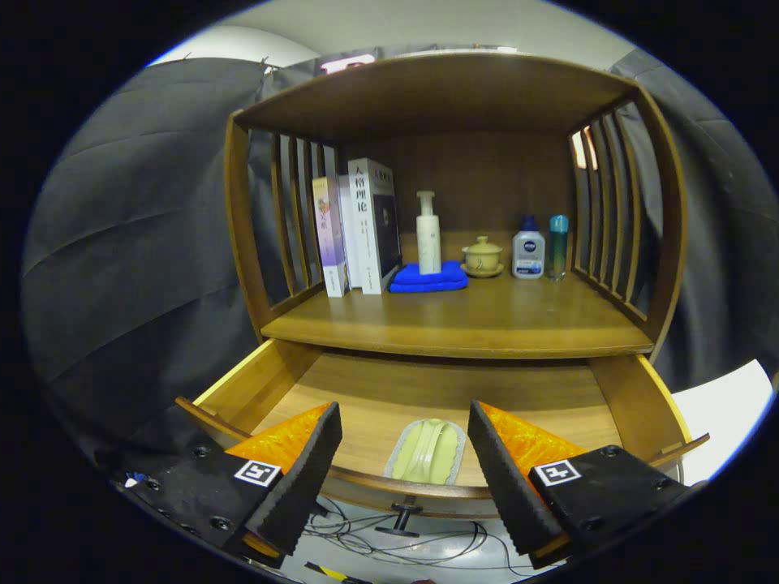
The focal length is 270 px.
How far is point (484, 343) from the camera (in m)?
0.27
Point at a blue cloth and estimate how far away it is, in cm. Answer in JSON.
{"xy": [409, 281], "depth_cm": 44.9}
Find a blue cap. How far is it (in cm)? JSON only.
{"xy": [557, 224], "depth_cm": 41.4}
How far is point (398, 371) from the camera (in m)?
0.42
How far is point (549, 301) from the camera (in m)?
0.36
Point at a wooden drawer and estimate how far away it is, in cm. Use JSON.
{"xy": [596, 400], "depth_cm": 28.9}
